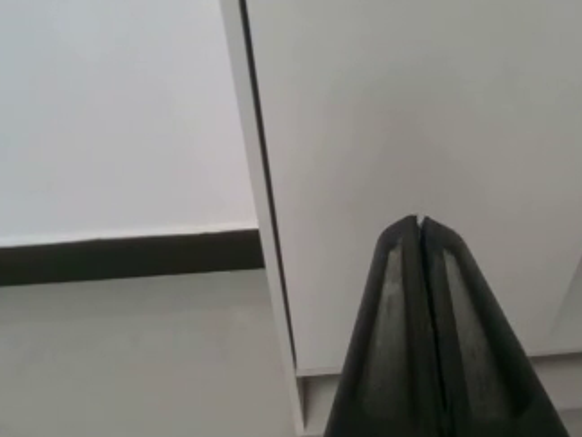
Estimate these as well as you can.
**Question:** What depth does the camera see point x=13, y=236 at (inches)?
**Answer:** 31.5

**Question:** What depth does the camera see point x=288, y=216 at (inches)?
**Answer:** 16.4

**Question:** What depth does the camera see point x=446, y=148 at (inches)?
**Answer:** 15.0

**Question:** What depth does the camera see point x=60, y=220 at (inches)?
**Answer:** 30.9

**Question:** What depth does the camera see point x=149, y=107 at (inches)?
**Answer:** 27.0

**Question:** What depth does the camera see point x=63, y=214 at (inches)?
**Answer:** 30.7

